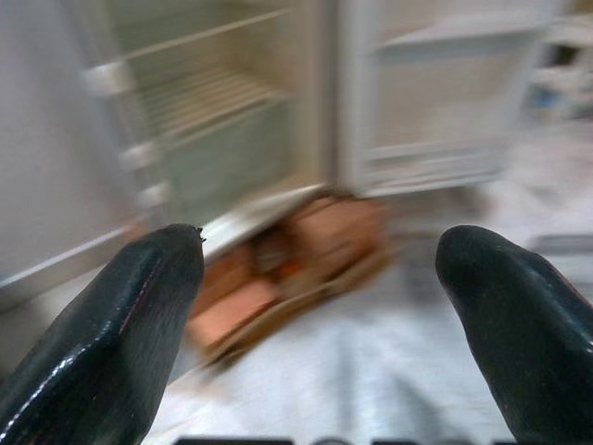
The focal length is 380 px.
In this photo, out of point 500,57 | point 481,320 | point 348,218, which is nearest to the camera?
point 481,320

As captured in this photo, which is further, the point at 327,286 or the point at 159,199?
the point at 327,286

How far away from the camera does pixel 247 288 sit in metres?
0.967

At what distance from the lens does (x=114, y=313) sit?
6.1 cm

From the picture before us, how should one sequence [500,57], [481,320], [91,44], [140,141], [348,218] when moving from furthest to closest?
[348,218], [500,57], [140,141], [91,44], [481,320]

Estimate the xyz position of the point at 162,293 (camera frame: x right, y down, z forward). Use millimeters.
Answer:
(-27, 14, 75)

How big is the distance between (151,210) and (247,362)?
425 mm

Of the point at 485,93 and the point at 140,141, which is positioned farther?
the point at 485,93

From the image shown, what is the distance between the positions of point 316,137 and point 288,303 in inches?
16.21

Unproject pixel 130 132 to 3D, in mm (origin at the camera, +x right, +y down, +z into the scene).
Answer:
(-265, -142, 588)

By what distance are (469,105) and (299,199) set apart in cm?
45.1

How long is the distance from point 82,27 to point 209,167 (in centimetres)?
38.8

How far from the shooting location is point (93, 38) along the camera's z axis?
504mm

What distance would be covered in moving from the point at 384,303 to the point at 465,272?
3.032 ft

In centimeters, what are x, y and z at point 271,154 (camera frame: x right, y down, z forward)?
(-7.4, -17.2, 94.8)

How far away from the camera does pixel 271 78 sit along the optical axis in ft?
2.970

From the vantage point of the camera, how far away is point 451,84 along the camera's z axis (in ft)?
2.684

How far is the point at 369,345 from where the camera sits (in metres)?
0.894

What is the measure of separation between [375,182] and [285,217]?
0.795 feet

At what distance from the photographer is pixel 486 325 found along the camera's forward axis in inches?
3.17

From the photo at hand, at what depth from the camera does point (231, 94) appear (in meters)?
0.869

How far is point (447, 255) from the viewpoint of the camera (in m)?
0.097

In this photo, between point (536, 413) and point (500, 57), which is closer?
point (536, 413)
